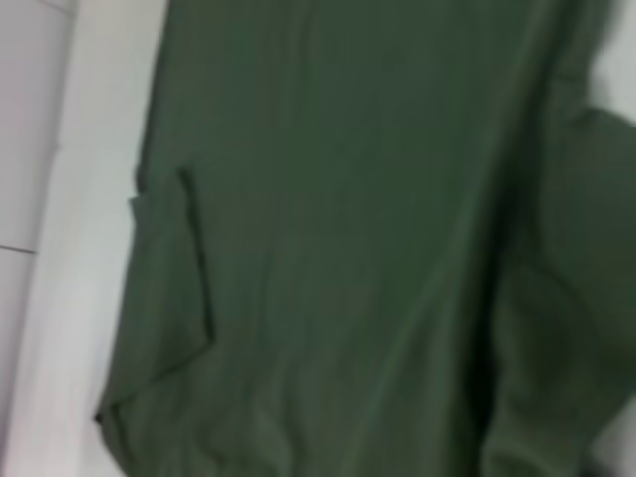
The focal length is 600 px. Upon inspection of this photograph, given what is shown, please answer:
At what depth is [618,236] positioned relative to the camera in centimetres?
26.2

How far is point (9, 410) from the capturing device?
84.8 cm

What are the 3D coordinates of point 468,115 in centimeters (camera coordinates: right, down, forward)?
(8.0, -6.9, 33.4)

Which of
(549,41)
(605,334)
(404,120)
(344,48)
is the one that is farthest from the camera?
(344,48)

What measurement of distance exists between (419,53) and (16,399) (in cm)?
74.3

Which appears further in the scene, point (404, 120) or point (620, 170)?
point (404, 120)

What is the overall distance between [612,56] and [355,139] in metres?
0.17

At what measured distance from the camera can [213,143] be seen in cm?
54.1

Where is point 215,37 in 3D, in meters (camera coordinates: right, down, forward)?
(-0.103, -0.193, 0.575)

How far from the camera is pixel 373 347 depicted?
0.35 meters

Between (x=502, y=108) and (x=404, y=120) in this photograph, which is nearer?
(x=502, y=108)

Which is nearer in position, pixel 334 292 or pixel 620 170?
pixel 620 170

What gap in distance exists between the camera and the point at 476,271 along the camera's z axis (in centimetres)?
31.0

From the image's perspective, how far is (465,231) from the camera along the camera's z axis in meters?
0.32

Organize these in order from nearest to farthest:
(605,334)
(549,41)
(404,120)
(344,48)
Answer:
(605,334) < (549,41) < (404,120) < (344,48)

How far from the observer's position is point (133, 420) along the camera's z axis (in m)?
0.55

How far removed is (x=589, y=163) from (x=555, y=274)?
53 millimetres

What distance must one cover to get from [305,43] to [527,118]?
216 millimetres

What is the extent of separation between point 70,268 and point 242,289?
39.7 cm

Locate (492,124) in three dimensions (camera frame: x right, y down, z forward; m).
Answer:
(0.089, -0.061, 0.321)

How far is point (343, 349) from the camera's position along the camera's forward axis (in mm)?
372

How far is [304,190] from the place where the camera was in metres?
0.43

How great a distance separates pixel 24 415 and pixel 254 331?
1.681 feet
